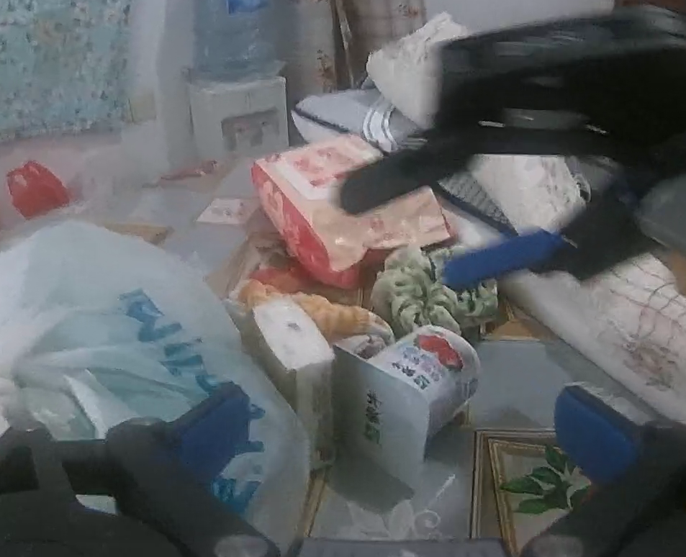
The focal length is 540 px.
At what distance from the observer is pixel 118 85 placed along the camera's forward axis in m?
1.590

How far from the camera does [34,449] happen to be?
0.085 meters

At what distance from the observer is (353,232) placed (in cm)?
40.2

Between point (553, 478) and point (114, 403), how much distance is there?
205 millimetres

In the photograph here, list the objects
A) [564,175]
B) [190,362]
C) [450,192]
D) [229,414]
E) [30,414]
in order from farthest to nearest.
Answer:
[450,192] > [564,175] > [190,362] > [30,414] > [229,414]

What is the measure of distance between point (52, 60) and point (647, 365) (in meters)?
1.781

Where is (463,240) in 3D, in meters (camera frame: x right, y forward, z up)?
(0.095, 0.417, 0.030)

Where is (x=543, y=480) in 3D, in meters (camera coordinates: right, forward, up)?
(0.098, 0.243, -0.102)

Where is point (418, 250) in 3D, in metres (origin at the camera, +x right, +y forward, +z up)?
(0.052, 0.371, 0.019)

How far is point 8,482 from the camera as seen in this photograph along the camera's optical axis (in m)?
0.078

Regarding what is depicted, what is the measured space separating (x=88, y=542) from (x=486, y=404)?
10.36 inches

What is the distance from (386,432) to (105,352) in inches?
5.28

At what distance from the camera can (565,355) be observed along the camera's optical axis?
31.5cm

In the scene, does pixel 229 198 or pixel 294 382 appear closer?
pixel 294 382

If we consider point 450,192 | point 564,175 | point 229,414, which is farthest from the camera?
point 450,192

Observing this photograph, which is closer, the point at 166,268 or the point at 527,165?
the point at 166,268

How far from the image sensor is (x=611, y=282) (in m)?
0.298

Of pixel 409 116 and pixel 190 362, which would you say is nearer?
pixel 190 362

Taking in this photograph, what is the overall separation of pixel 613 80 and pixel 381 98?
0.612 meters

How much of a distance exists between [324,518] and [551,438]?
0.414 feet

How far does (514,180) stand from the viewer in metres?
0.385

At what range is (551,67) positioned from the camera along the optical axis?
13.2 centimetres

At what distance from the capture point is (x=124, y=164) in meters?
1.719
